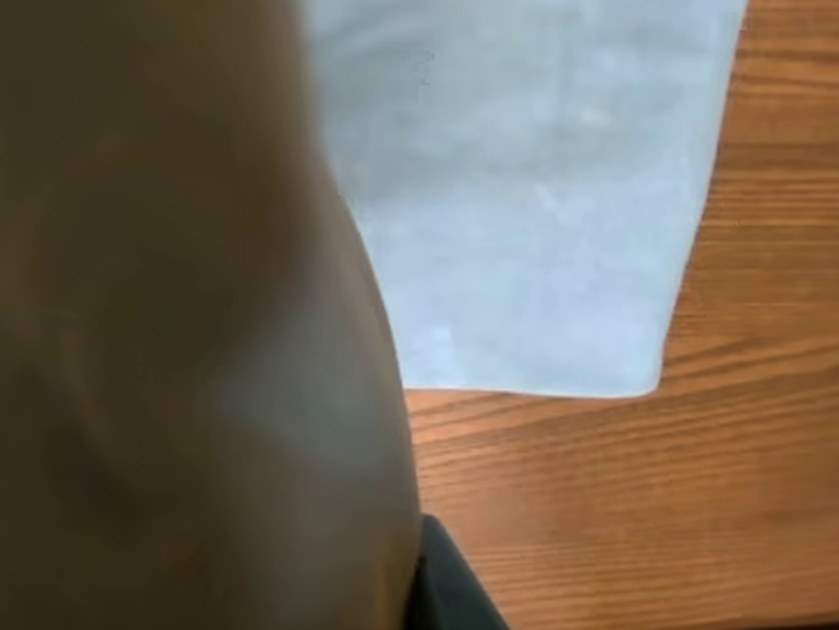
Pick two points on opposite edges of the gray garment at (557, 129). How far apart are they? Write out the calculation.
Actual size ≈ 14.2 cm
Opposite edges: (325, 129), (718, 129)
Size in the image = 718 - 325 = 393 px
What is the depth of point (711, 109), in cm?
26.6
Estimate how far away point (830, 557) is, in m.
0.412
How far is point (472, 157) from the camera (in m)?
0.260
